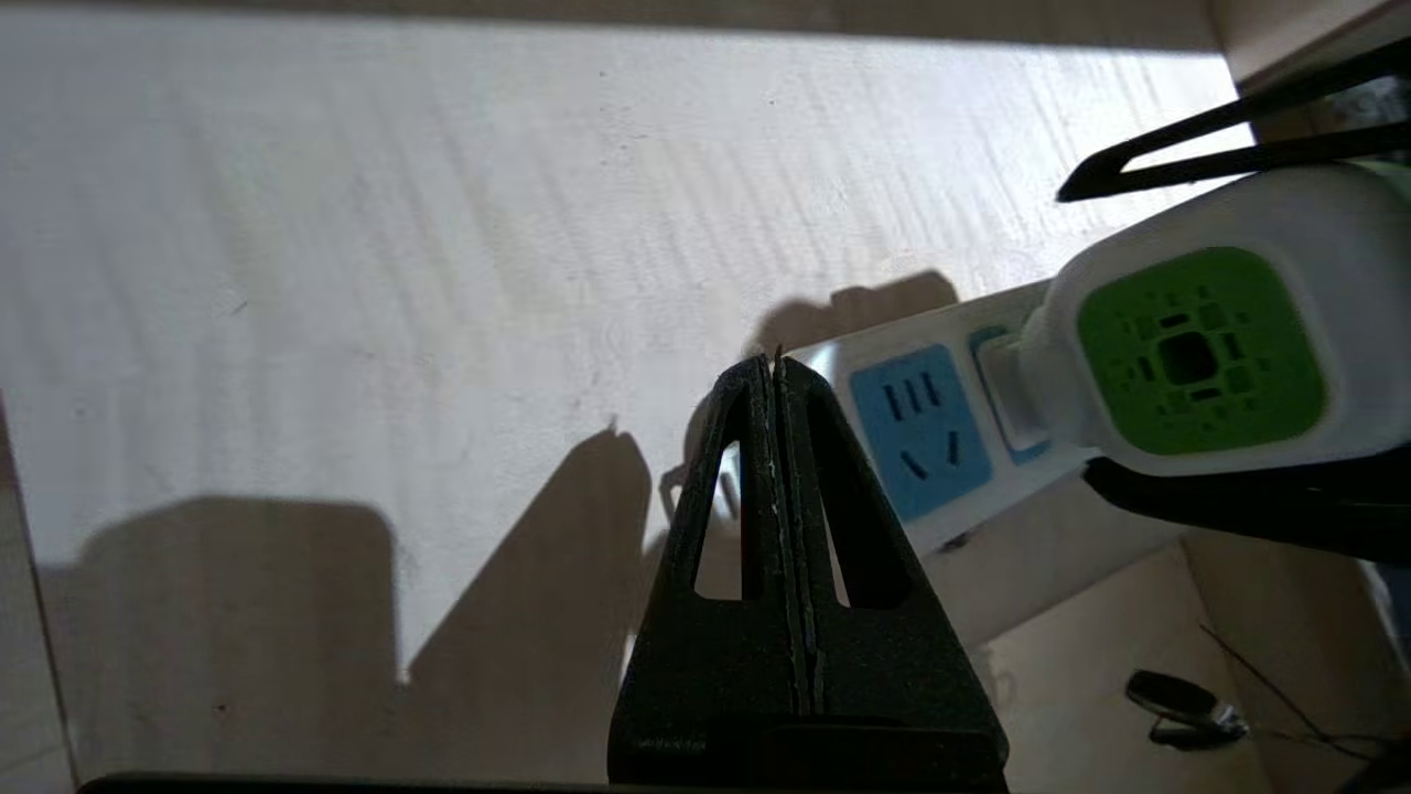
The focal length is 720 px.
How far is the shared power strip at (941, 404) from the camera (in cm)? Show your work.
Real span ≈ 4.9 cm
Edges: (916, 316), (976, 522)
Span in pixels = √((976 − 916)² + (522 − 316)²) = 215 px
Depth = focal length × real span / span in pixels = 720 × 4.9 / 215 = 16.4 cm
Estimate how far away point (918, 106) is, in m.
0.249
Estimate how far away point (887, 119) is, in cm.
24.0
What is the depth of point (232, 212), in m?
0.143
